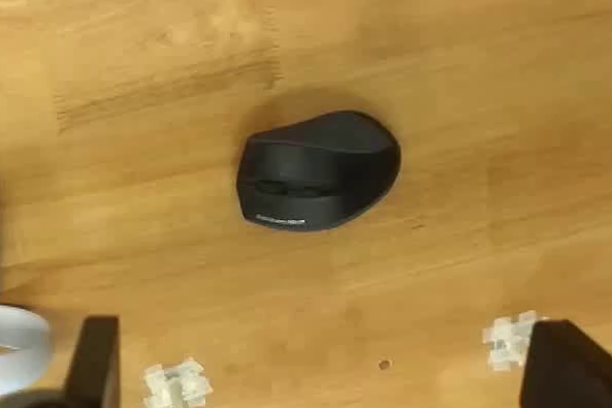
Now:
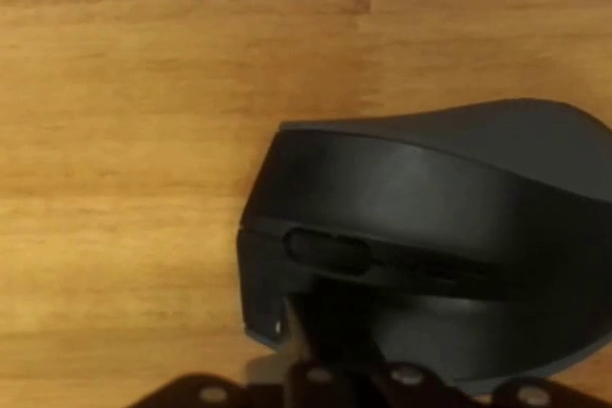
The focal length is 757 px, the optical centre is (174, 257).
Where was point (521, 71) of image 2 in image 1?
[337, 97]
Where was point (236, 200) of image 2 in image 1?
[233, 168]
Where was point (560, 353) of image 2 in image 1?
[359, 208]
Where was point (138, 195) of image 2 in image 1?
[194, 172]
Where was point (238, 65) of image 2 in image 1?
[226, 116]
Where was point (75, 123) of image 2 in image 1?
[165, 149]
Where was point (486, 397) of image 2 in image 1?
[336, 227]
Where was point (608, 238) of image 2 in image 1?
[370, 165]
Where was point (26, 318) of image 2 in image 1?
[155, 228]
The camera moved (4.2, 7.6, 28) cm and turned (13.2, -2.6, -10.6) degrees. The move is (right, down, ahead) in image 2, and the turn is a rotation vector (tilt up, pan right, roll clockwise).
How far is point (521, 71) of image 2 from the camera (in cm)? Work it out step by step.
In image 1: (337, 97)
Lens distortion: small
Without the rotation = (337, 97) rotated by (-13.2, 2.6, 10.6) degrees = (381, 307)
Disparity in y = 307 - 71 = 236 px
Pixels from centre = 307 - 257 = 50 px
Depth = (focal length * move down - pixels from centre * move ahead) / disparity = (757 * 7.6 - 50 * 28) / 236 = (5753.2 - 1400) / 236 = 4353.2 / 236 = 18.4 cm
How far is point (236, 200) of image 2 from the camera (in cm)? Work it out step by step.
In image 1: (233, 168)
Lens distortion: small
Without the rotation = (233, 168) rotated by (-13.2, 2.6, 10.6) degrees = (267, 358)
Disparity in y = 358 - 200 = 158 px
Pixels from centre = 358 - 257 = 101 px
Depth = (focal length * move down - pixels from centre * move ahead) / disparity = (757 * 7.6 - 101 * 28) / 158 = (5753.2 - 2828) / 158 = 2925.2 / 158 = 18.5 cm
